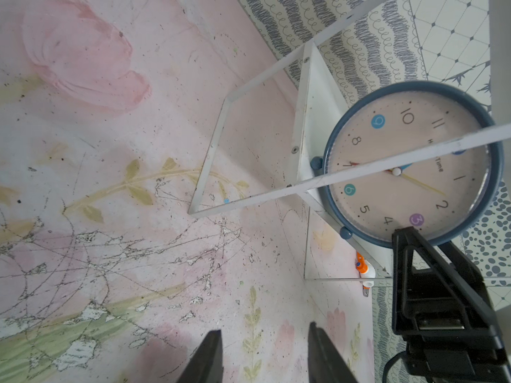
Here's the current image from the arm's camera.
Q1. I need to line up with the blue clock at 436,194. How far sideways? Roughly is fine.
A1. Close to 5 inches to the right.

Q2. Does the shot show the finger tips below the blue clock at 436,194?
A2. Yes.

